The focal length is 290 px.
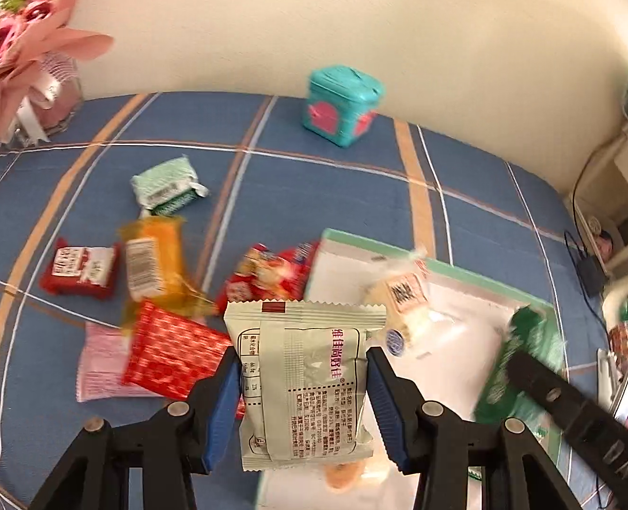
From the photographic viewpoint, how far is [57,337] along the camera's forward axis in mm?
176

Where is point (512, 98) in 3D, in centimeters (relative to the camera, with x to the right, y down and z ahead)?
(35.9, -29.1, 38.0)

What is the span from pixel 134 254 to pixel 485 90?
0.555 m

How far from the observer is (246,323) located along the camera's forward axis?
4.32 inches

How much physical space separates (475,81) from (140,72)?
577mm

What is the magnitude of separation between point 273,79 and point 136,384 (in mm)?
462

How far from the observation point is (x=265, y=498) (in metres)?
0.151

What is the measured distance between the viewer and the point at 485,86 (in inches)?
14.88

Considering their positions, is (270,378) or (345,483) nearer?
(270,378)

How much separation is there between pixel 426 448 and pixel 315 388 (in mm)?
53

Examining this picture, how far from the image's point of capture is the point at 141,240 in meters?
0.195

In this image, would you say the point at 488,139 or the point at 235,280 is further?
the point at 488,139

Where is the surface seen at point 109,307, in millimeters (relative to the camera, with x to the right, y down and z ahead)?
(-176, 42, 204)

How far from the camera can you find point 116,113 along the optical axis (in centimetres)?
34.6

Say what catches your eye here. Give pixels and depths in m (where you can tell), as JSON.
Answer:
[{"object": "red-white pack", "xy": [79, 268], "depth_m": 0.193}, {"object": "pink flower bouquet", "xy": [13, 49]}, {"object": "pink packet", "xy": [98, 371], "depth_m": 0.150}, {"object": "green-rimmed white tray", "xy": [468, 277], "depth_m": 0.256}, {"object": "pale white-green snack packet", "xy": [303, 379], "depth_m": 0.105}, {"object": "mint packet", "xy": [166, 185], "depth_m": 0.251}]

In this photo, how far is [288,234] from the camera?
0.271m

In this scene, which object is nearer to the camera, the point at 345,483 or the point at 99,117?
the point at 345,483

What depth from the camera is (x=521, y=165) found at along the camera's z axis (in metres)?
0.478
